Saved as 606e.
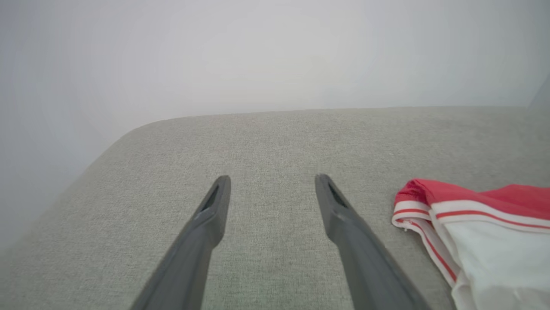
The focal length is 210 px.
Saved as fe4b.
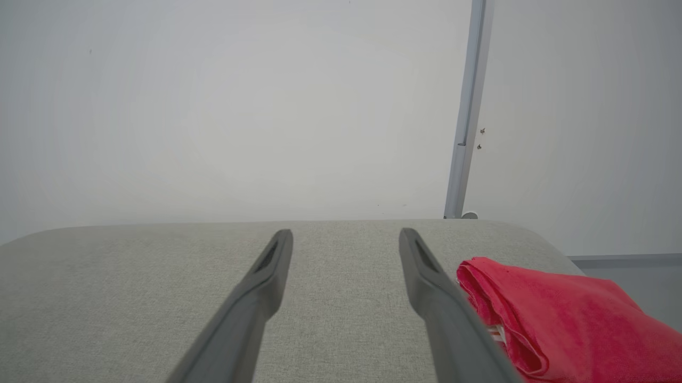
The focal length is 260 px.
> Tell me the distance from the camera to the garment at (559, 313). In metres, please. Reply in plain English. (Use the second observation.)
I'd estimate 0.239 meters.
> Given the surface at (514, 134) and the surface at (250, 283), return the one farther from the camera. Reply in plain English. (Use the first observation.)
Farther: the surface at (514, 134)
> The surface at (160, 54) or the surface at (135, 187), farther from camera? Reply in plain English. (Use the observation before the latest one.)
The surface at (160, 54), by depth.
